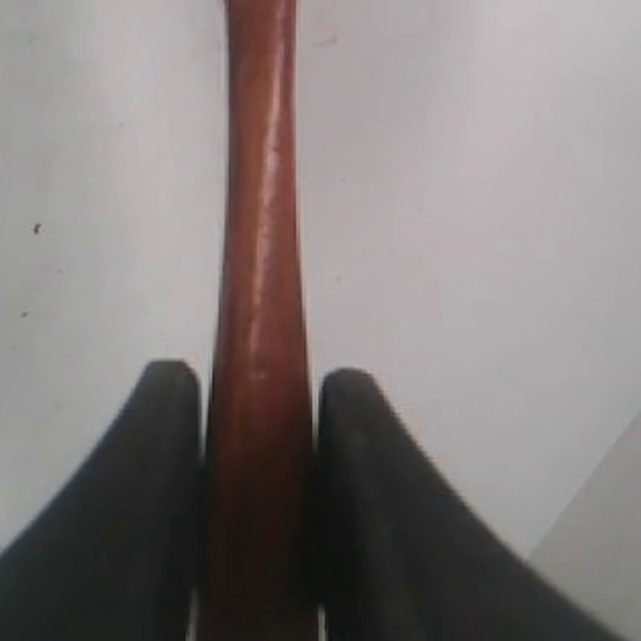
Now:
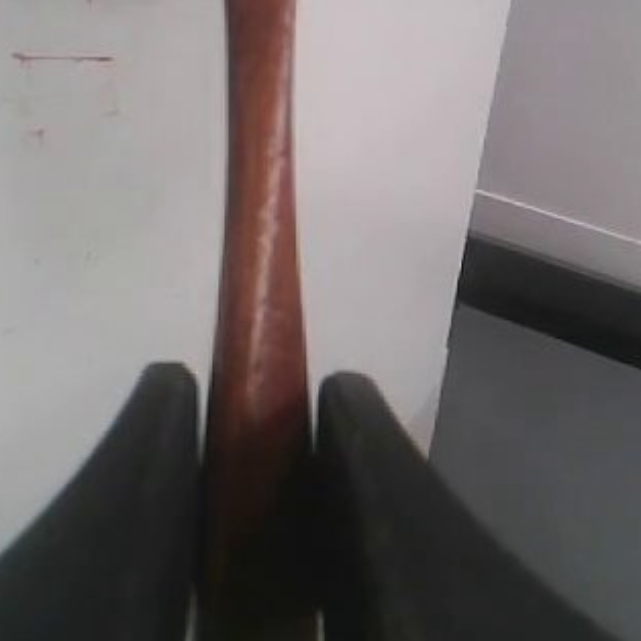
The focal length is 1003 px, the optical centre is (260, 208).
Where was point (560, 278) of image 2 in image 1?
out of view
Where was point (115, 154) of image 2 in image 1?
[335, 81]
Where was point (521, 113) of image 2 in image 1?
out of view
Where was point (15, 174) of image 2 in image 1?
hidden
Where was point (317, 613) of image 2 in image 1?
on the gripper
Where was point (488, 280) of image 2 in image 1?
out of view
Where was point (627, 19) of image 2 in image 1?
out of view
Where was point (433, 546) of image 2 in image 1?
on the gripper
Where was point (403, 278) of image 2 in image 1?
out of view
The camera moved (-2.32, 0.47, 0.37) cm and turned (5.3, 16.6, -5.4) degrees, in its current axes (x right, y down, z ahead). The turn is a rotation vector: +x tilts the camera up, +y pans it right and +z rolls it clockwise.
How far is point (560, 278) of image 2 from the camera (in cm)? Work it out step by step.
In image 1: out of view, so can't triangulate
Depth ≈ 116.2 cm
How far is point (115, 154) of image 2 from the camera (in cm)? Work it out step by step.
In image 1: (335, 81)
Lens distortion: small
Corrected for the turn = (335, 81) rotated by (-5.3, -16.6, 5.4) degrees = (49, 167)
Shift in x = 49 - 115 = -66 px
Pixels from centre = 49 - 260 = -211 px
Depth = (focal length · move right - pixels from centre · move ahead) / shift = (1003 · (-2.32) - (-211) · 0.37) / (-66) = (-2326.96 - (-78.07)) / (-66) = -2248.89 / (-66) = 34.1 cm
